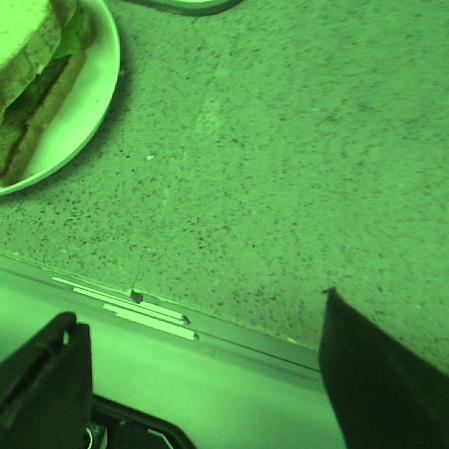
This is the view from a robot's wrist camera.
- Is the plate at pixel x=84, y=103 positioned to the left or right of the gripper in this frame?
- left
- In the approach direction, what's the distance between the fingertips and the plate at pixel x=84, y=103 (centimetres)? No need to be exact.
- approx. 21cm
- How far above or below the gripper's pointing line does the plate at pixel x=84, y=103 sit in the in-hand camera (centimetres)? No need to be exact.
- 3cm up
